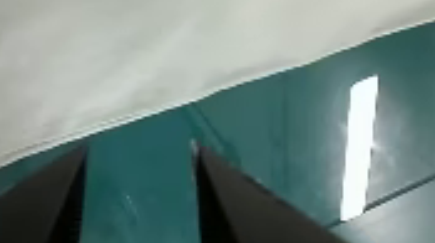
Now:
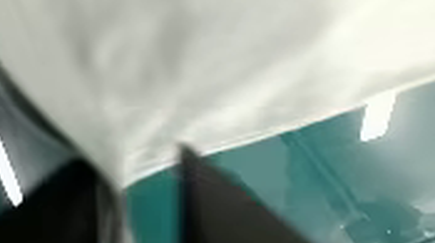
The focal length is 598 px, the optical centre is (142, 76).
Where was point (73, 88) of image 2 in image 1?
out of view
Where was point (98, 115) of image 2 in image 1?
[3, 99]
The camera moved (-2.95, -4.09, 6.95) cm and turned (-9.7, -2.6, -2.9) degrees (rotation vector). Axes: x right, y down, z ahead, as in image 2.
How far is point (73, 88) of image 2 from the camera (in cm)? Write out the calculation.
Match in image 1: out of view, so can't triangulate
Depth ≈ 14.2 cm
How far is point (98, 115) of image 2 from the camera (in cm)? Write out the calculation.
Match in image 1: (3, 99)
Lens distortion: small
With the camera's turn undone = (3, 99) rotated by (9.7, 2.6, 2.9) degrees = (32, -9)
Disparity in y = -9 − 115 = -124 px
Pixels from centre = -9 − 76 = -85 px
Depth = (focal length × move down − pixels from centre × move ahead) / disparity = (598 × (-4.09) − (-85) × 6.95) / (-124) = (-2445.82 − (-590.75)) / (-124) = -1855.07 / (-124) = 15.0 cm
